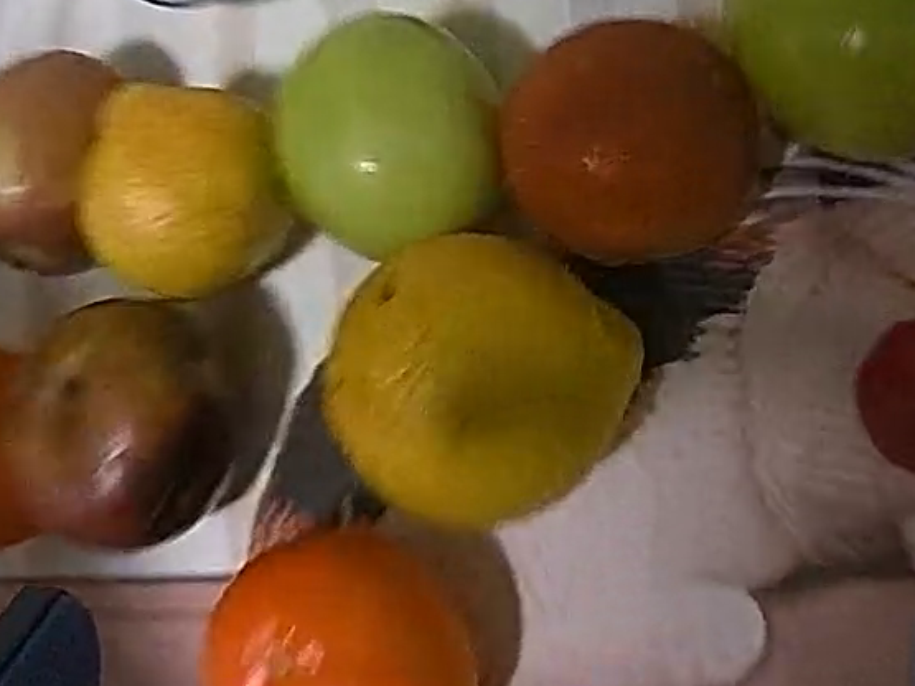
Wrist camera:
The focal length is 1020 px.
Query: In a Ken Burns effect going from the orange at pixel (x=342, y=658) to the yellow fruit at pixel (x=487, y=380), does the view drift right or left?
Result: right
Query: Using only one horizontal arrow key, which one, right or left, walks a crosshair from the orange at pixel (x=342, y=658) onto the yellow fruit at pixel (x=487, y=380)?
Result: right
